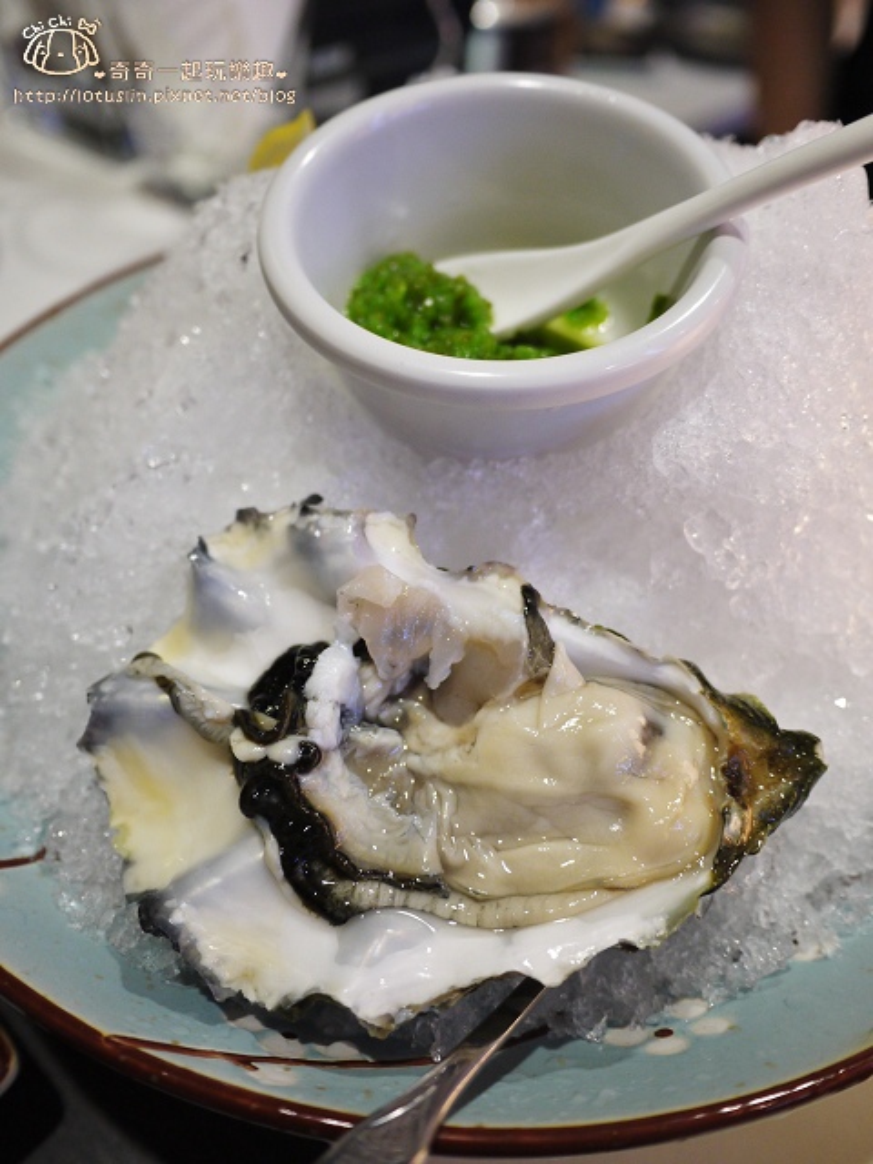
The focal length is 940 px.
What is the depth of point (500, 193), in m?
0.152
